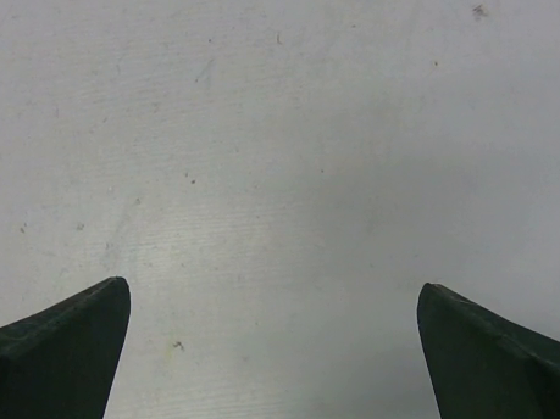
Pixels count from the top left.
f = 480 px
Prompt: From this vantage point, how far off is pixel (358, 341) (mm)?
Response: In camera coordinates, pixel (358, 341) has a depth of 306 mm.

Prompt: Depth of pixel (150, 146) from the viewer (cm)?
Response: Pixel (150, 146) is at a depth of 34 cm.

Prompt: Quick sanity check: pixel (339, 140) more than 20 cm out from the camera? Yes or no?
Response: Yes

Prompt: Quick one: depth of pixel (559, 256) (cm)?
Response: Seen from the camera, pixel (559, 256) lies at a depth of 31 cm.

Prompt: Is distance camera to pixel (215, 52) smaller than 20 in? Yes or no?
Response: Yes

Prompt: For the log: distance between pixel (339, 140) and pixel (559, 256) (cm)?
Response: The direct distance between pixel (339, 140) and pixel (559, 256) works out to 16 cm.

